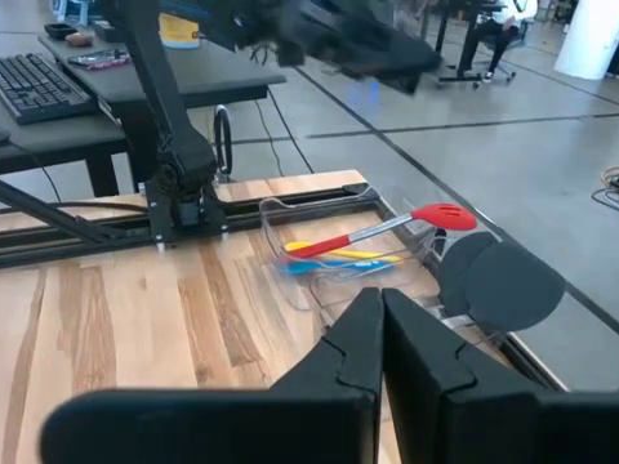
**Question:** How much more depth does point (497,98) have than the red spoon near (379,231)? Roughly is fine. Tell me briefly.
**Answer:** Depth-wise, point (497,98) exceeds the red spoon near (379,231) by 4.1 m.

**Question:** How much more depth does point (495,115) have than point (252,241)? Roughly is fine. Tell me briefly.
**Answer:** Depth-wise, point (495,115) exceeds point (252,241) by 3.5 m.

**Question:** Determine the additional camera distance of point (163,335) over point (391,371). Roughly is fine. Answer in a sentence.
**Answer:** Along the optical axis, point (163,335) lies beyond point (391,371) by 0.5 m.

**Question:** Range to point (568,333)? Roughly is fine. Tell me briefly.
**Answer:** In camera coordinates, point (568,333) has a depth of 1.8 m.

**Question:** So how far away from us is point (596,79) in this picture? Roughly is fine. Tell me briefly.
**Answer:** Point (596,79) has a depth from the camera of 5.6 m.

**Question:** Measure how far the red spoon near (379,231) and point (596,79) are from each other. Roughly is fine. Answer in a sentence.
**Answer:** In the real scene, the red spoon near (379,231) and point (596,79) are separated by 6.7 m, point to point.

